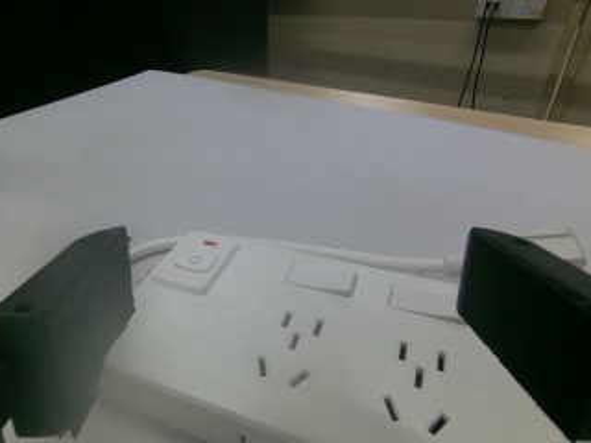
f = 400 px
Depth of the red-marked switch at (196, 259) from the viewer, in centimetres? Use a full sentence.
From the lens, the red-marked switch at (196, 259) is about 18.7 centimetres away.
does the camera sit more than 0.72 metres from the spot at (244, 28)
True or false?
true
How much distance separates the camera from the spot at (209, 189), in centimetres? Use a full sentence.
The z-distance from the camera to the spot at (209, 189) is 29.5 centimetres.
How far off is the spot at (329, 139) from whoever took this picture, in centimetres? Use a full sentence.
The distance from the camera to the spot at (329, 139) is 36.7 centimetres.
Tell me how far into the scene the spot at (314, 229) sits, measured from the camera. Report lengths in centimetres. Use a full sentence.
From the lens, the spot at (314, 229) is about 25.1 centimetres away.
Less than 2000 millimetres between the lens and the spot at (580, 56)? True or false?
true
